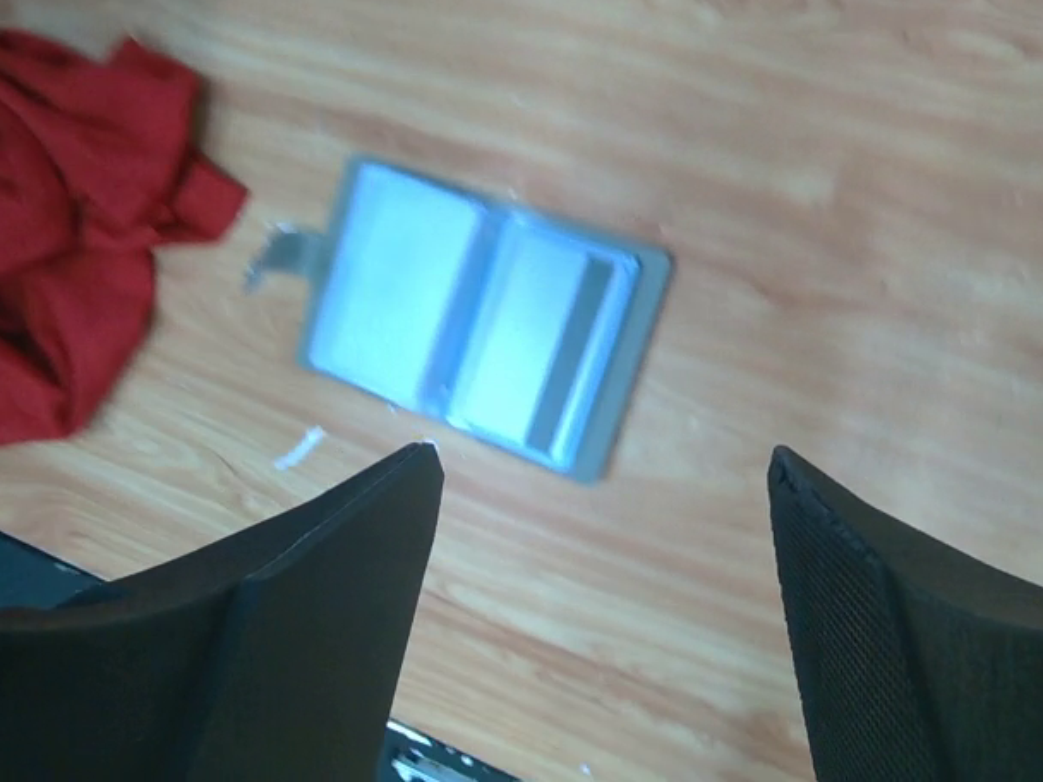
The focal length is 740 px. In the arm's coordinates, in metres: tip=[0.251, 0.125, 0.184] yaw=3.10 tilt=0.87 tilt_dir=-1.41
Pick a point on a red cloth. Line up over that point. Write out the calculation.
Red cloth: pixel (62, 177)
Spot straight below the gripper: (701, 404)
Error right in the image ≈ -0.305 m
Error up in the image ≈ 0.104 m
Image right, in the arm's axes = (cos(yaw), sin(yaw)) = (cos(3.10), sin(3.10)) = (-0.999, 0.042)
Image up, in the arm's axes = (-sin(yaw), cos(yaw)) = (-0.042, -0.999)
Move = error right × image right + error up × image up = -0.305 × (-0.999, 0.042) + 0.104 × (-0.042, -0.999) = (0.300, -0.117) m
New position = tip + move = (0.251, 0.125) + (0.300, -0.117) = (0.551, 0.008) m
Distance to move = √(0.300² + (-0.117)²) = 0.322 m
Already lined up (within 0.02 m)? 0.322 ≥ 0.02, so no
